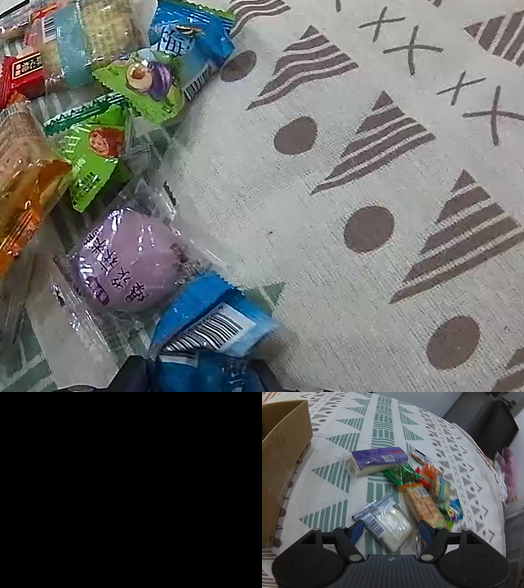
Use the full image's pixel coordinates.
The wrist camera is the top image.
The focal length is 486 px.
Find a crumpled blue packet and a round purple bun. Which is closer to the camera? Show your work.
Crumpled blue packet: pixel (216, 337), depth ≈ 12.8 cm
Round purple bun: pixel (128, 263), depth ≈ 16.4 cm
Comparison: 12.8 < 16.4
Closer to the camera: crumpled blue packet
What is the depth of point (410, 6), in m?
0.165
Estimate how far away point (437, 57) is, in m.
0.154
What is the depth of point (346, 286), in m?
0.144
